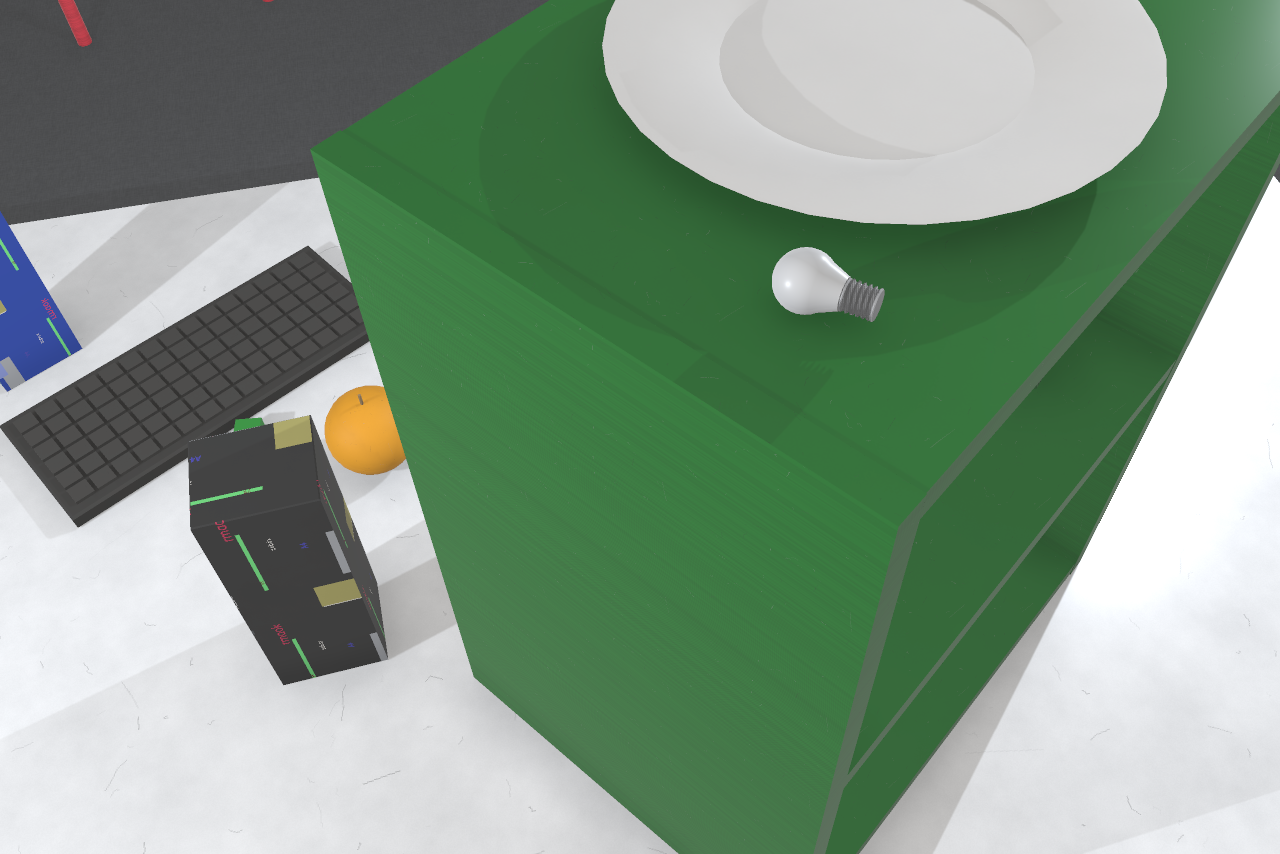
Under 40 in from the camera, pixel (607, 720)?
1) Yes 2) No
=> 1
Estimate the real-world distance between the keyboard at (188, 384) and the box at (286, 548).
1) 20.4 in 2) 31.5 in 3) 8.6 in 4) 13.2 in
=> 4
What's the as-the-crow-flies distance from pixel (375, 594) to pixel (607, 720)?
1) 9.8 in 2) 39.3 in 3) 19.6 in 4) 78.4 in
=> 1
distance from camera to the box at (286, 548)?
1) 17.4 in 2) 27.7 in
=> 2
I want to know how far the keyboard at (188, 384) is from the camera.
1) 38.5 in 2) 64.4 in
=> 1
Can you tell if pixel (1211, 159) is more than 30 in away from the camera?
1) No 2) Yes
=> 1
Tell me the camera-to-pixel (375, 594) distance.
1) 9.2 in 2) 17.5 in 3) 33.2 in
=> 3
